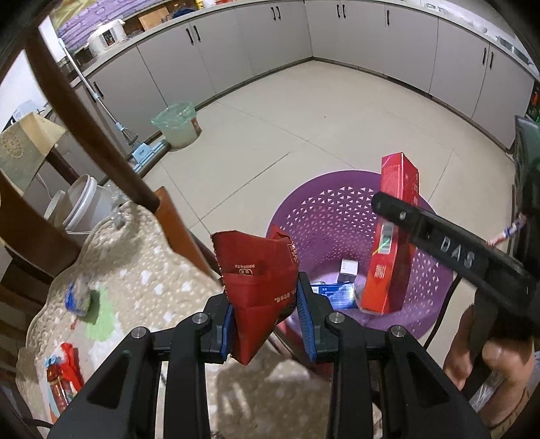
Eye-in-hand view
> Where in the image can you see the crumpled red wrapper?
x=261, y=287
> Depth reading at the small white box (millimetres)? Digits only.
365
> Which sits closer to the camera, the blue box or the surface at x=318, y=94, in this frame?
blue box
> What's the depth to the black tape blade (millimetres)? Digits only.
No black tape blade visible.
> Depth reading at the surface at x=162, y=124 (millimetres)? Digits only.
923
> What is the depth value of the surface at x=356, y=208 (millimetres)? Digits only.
284
